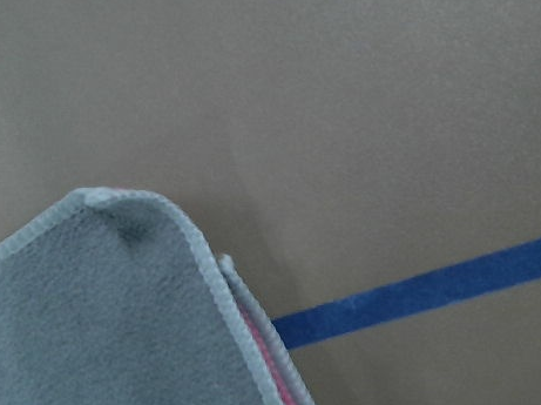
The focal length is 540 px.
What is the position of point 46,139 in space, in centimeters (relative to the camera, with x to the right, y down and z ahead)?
(-7.7, -2.2, 18.6)

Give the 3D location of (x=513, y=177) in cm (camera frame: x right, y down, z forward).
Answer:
(6.4, -0.7, 14.4)

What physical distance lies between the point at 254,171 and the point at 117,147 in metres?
0.05

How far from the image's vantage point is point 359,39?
0.509 ft

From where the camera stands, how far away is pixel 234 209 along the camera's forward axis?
167 mm

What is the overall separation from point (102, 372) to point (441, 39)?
0.14 metres

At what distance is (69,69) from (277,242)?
9.2 centimetres

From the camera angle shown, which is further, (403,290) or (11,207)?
(11,207)

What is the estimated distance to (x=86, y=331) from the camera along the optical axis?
0.578ft

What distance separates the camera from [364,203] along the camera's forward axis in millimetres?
155

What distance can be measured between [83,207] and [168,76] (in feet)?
0.17

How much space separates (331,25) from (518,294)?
0.297 feet

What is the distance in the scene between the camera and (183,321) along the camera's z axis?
0.17m

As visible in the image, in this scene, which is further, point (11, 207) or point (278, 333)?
point (11, 207)

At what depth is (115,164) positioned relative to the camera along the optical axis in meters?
0.18

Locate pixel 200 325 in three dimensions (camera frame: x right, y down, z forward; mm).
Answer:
(-21, 37, 164)

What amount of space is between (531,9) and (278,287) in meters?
0.10

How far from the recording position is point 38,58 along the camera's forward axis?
7.36 inches

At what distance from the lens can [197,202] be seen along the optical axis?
0.558ft

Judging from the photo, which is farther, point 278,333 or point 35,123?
point 35,123

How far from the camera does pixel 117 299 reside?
6.79 inches
